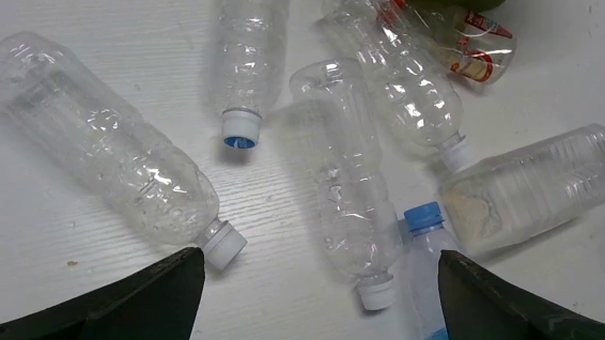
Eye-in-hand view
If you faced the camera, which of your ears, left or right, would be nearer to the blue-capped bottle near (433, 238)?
left
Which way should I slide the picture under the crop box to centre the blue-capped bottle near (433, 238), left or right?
left
